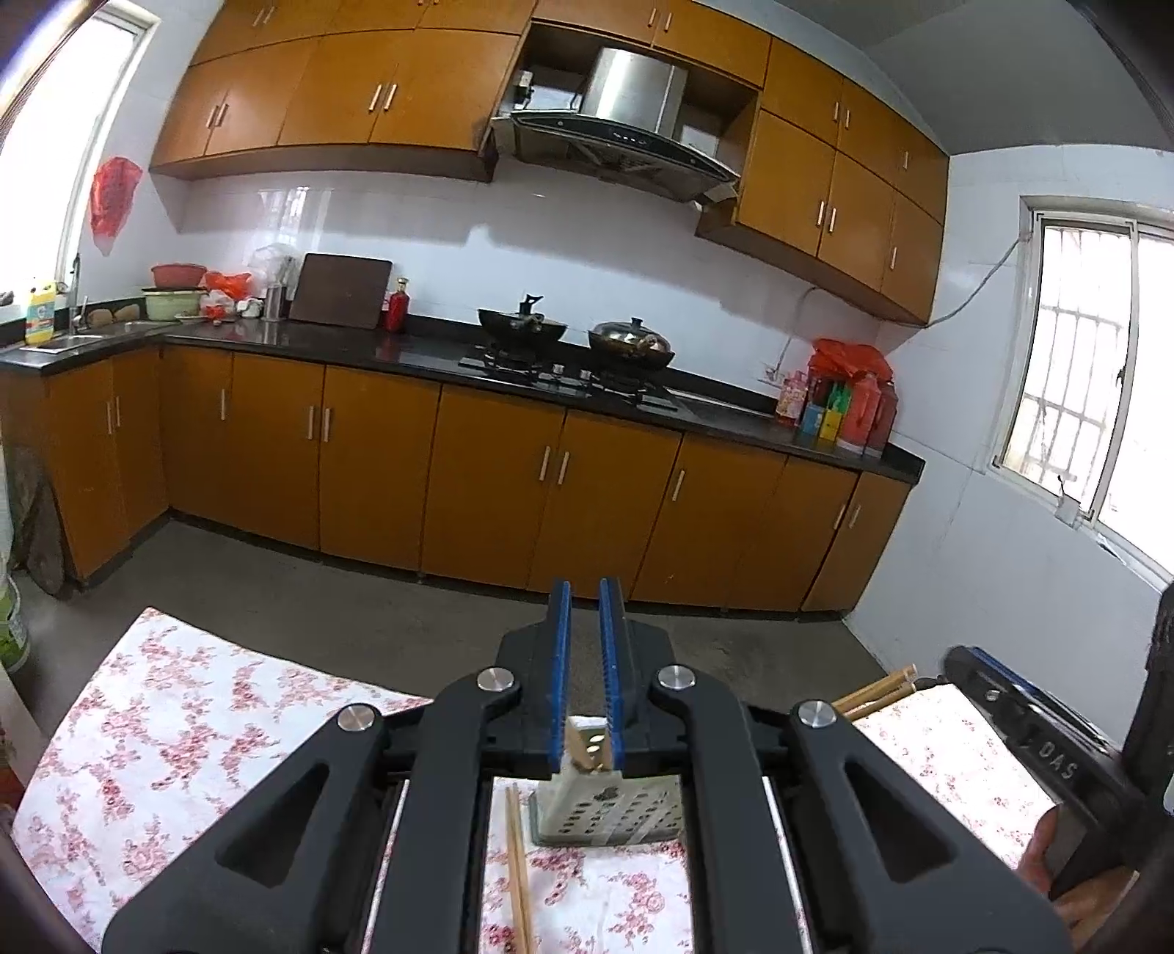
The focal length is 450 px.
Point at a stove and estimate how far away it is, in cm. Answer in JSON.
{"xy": [523, 369], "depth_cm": 144.4}
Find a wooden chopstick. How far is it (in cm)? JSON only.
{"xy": [519, 859], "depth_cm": 25.1}
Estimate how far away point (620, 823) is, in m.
0.265
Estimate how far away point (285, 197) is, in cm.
138.1
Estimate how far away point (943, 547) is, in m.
1.408
